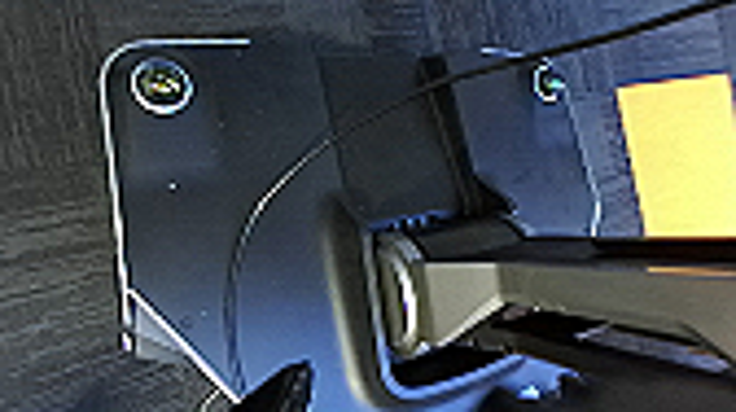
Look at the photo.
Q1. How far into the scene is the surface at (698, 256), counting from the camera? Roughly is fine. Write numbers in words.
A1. Two hundred fifty-three millimetres

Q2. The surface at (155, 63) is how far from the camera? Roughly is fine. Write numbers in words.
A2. Three hundred ninety-eight millimetres

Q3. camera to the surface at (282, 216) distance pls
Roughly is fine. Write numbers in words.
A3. Four hundred twenty-six millimetres

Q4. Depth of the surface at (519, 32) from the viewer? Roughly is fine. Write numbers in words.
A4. One thousand two millimetres

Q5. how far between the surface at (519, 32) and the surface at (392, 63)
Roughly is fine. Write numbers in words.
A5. Six hundred eight millimetres

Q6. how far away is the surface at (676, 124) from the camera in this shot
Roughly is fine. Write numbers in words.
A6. One thousand one hundred thirty-four millimetres

